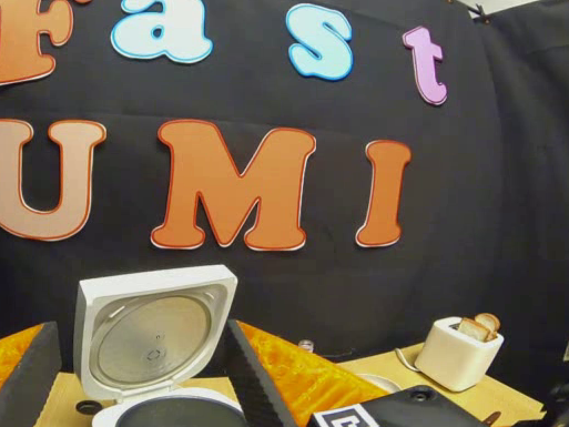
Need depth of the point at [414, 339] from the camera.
107.4 cm

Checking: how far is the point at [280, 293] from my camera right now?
86.6 cm

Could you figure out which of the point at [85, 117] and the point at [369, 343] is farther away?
the point at [369, 343]

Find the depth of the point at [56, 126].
61.5 cm

